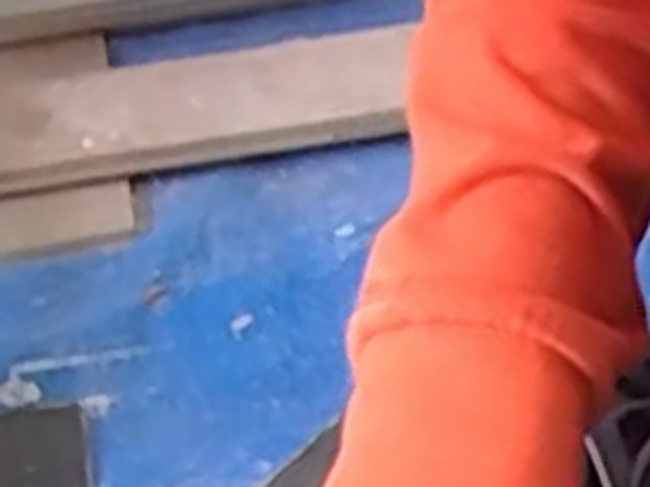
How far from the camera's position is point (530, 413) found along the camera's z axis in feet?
1.02

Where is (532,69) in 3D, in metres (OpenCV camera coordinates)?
(0.051, -0.043, 0.360)

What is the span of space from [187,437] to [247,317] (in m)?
0.09

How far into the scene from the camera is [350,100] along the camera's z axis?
2.834 feet

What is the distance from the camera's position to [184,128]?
0.85 meters

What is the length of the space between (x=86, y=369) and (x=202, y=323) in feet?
0.22

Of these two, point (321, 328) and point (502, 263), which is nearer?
point (502, 263)

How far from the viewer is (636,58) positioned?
14.63 inches

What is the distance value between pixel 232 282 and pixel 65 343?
0.318ft

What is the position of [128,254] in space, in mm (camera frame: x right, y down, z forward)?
(-111, 6, 829)

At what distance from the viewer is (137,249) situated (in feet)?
2.73

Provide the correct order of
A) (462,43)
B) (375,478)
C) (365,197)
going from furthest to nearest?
(365,197)
(462,43)
(375,478)

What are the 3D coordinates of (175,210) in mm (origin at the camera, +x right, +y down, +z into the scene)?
(-88, -20, 854)

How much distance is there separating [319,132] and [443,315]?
0.54 m

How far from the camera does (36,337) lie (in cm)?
78.8

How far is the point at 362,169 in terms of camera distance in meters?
0.87

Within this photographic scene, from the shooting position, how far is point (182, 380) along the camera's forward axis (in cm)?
76.3

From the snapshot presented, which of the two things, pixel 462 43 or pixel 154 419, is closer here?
pixel 462 43

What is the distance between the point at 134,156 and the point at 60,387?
0.15 meters

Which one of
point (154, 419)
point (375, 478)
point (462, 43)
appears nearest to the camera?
point (375, 478)

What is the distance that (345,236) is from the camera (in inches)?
32.29

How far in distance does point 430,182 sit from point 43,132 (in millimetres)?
553

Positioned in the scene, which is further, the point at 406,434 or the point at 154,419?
the point at 154,419
